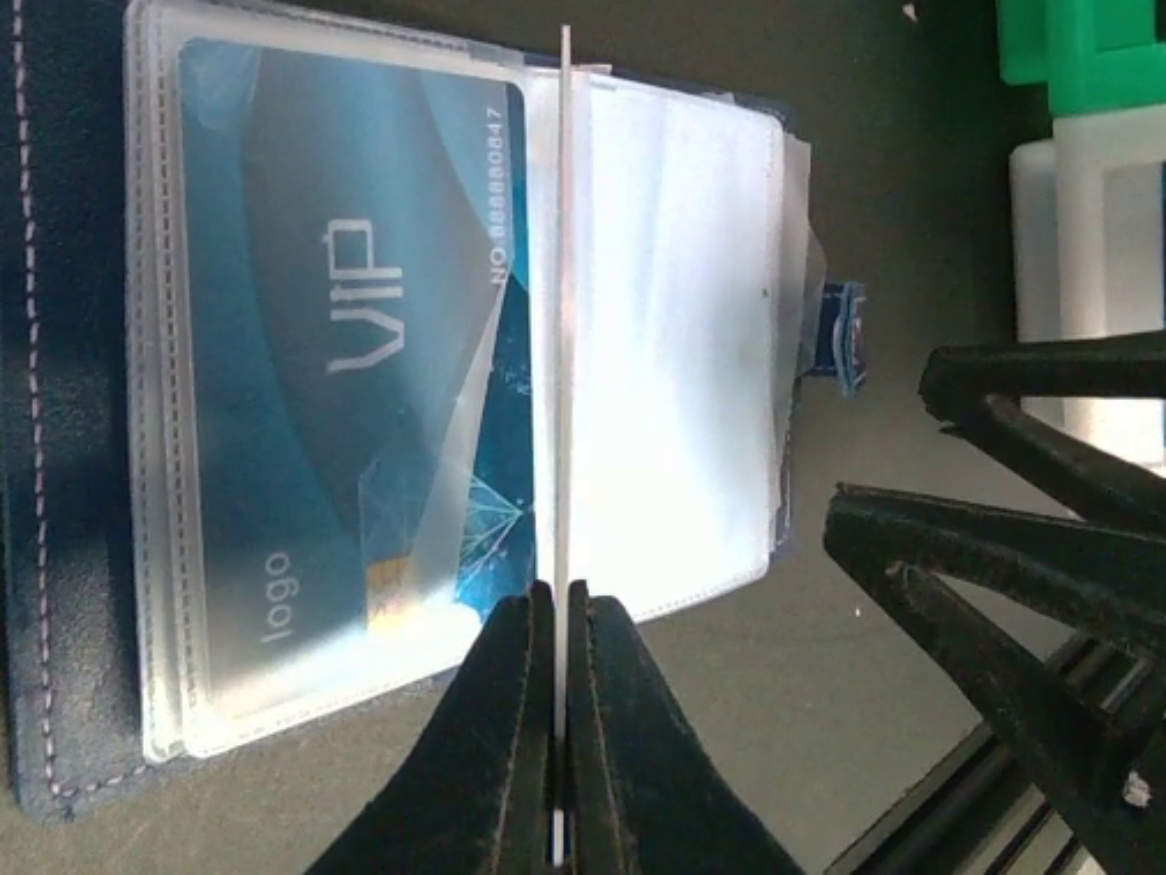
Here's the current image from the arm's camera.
In the real world, the longest dimension of the blue credit card at [359, 315] is about 77 mm.
The blue credit card at [359, 315] sits 123 mm from the camera.
